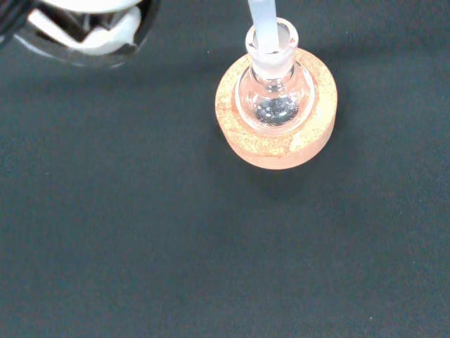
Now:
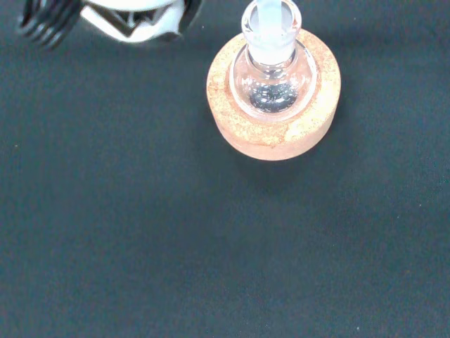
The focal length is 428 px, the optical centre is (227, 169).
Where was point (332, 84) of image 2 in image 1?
[329, 95]
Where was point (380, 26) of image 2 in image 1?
[370, 38]
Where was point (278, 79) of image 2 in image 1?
[280, 93]
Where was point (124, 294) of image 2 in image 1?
[154, 301]
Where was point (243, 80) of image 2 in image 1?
[248, 98]
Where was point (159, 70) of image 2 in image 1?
[171, 94]
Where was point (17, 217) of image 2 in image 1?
[53, 237]
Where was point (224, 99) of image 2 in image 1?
[232, 117]
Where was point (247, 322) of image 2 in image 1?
[268, 319]
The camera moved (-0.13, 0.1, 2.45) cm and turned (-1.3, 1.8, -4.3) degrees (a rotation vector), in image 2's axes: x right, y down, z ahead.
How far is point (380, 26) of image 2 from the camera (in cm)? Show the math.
Same point in image 1: (370, 38)
Lens distortion: small
With the camera's turn undone = (370, 38) rotated by (1.3, -1.8, 4.3) degrees = (366, 39)
Disparity in x = 366 − 380 = -14 px
Pixels from centre = 366 − 227 = 139 px
Depth = (focal length × move right − pixels from centre × move ahead) / disparity = (428 × (-0.13) − 139 × 2.45) / (-14) = (-55.64 − 340.55) / (-14) = -396.19 / (-14) = 28.3 cm
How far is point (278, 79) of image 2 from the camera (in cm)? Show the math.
Same point in image 1: (280, 93)
Lens distortion: small
With the camera's turn undone = (280, 93) rotated by (1.3, -1.8, 4.3) degrees = (273, 87)
Disparity in y = 87 − 79 = 8 px, too small to triangulate
Estimated depth ≈ 23.8 cm
